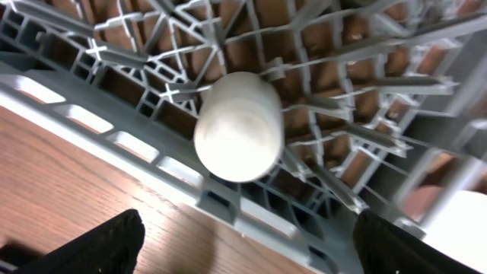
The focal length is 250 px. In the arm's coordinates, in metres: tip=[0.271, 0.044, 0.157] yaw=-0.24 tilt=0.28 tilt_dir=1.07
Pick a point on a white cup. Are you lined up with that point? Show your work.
White cup: pixel (239, 132)
Going straight down, the gripper lands at: (236, 169)
Error right in the image ≈ 0.002 m
Error up in the image ≈ 0.026 m
Image right, in the arm's axes = (cos(yaw), sin(yaw)) = (cos(-0.24), sin(-0.24)) = (0.971, -0.238)
Image up, in the arm's axes = (-sin(yaw), cos(yaw)) = (0.238, 0.971)
Move = error right × image right + error up × image up = 0.002 × (0.971, -0.238) + 0.026 × (0.238, 0.971) = (0.008, 0.025) m
Target = tip + move = (0.271, 0.044) + (0.008, 0.025) = (0.279, 0.069) m
Length of the move = √(0.008² + 0.025²) = 0.026 m
Lined up (within 0.02 m)? 0.026 ≥ 0.02, so no
